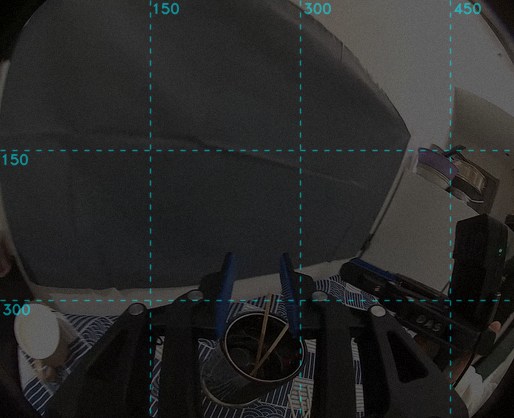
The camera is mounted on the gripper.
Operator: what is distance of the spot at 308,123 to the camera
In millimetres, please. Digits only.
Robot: 343
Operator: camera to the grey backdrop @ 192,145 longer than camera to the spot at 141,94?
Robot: yes
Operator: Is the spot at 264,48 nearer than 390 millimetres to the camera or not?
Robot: yes
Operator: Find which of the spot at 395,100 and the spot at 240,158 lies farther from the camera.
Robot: spot at 395,100
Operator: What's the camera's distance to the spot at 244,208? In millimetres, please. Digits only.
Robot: 371
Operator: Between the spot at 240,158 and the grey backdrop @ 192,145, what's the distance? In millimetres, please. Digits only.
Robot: 83
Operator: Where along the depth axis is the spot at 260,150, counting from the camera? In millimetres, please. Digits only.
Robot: 324
